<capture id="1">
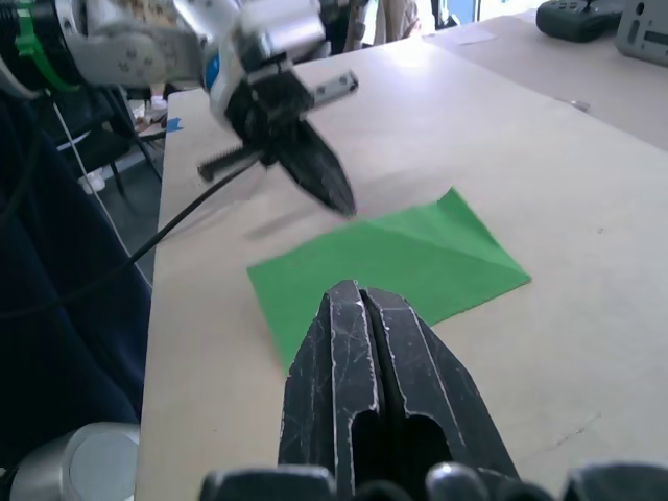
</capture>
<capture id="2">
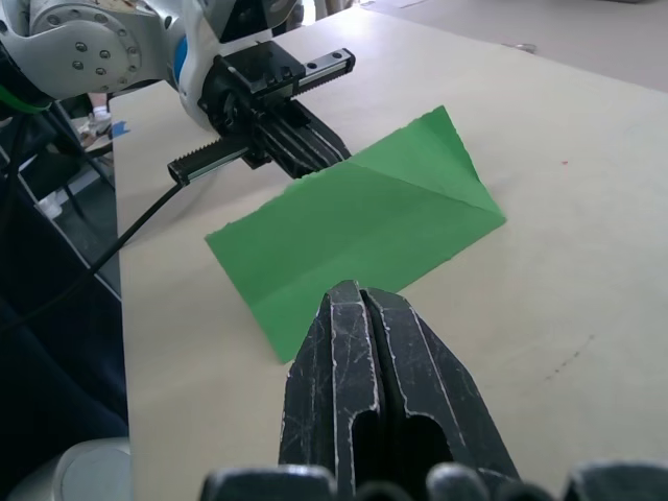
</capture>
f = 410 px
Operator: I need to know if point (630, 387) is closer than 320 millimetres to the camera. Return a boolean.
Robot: True
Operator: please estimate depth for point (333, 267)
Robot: Around 206 millimetres.
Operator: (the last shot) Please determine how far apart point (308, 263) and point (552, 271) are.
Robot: Around 120 millimetres.
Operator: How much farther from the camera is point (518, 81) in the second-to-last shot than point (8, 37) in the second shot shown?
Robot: 236 millimetres.
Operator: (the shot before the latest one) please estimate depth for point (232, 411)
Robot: Around 206 millimetres.
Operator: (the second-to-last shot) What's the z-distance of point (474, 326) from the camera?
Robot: Around 217 millimetres.
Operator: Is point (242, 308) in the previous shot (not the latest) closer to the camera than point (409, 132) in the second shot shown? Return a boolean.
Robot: False
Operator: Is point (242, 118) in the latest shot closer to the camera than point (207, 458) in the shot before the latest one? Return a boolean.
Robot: False
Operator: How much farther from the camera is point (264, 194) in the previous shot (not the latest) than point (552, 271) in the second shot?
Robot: 155 millimetres.
